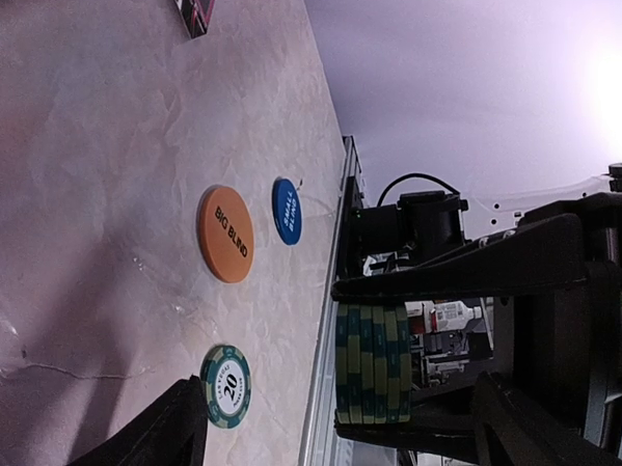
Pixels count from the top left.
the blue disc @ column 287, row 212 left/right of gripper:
left
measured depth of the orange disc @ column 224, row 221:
0.174 m
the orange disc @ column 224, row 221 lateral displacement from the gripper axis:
left 0.054 m
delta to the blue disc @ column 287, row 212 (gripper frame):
left 0.034 m, then down 0.025 m, then forward 0.176 m
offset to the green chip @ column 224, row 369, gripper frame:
left 0.050 m, then down 0.042 m, then forward 0.044 m
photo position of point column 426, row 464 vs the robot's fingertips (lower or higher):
lower
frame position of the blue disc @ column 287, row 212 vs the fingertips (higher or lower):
higher
